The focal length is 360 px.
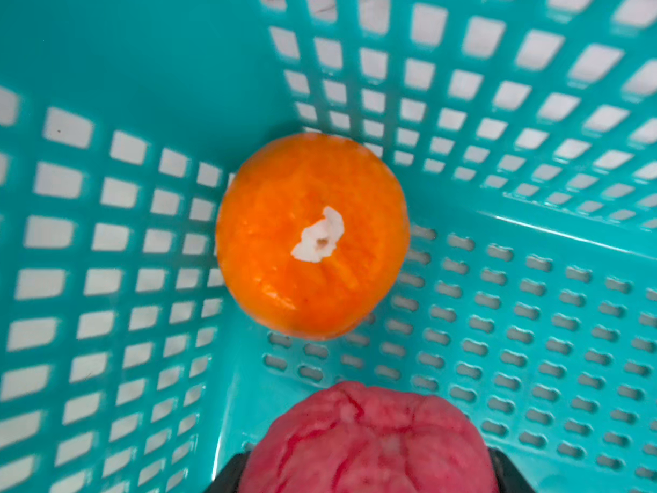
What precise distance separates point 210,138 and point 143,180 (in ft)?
0.082

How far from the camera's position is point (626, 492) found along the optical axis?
0.124 metres

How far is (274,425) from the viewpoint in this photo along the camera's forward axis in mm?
84

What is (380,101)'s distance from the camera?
0.098 meters

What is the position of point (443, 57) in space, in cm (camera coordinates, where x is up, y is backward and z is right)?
(3.7, -7.6, 2.4)

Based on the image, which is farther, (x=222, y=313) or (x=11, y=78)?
(x=222, y=313)

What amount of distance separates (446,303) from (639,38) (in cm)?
9.7

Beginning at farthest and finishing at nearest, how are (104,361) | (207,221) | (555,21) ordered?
(207,221), (104,361), (555,21)

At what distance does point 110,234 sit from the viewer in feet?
0.328

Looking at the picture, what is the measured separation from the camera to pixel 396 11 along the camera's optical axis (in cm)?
7.0

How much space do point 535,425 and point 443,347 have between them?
46 mm

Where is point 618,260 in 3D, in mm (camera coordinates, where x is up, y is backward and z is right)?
(-5, -124, 109)

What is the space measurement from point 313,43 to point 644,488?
18.6 cm

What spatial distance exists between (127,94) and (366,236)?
0.068 m

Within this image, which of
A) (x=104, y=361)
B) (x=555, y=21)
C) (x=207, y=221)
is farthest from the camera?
(x=207, y=221)

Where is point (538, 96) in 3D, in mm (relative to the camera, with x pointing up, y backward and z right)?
(31, -77, 47)

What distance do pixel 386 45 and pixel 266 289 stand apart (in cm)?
6.8

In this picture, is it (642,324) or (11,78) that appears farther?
(642,324)

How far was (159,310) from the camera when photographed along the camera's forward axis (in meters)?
0.119

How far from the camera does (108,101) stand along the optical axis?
0.302 ft

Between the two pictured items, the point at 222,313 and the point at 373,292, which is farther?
the point at 222,313

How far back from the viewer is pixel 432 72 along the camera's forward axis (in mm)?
81

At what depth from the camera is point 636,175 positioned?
0.292ft
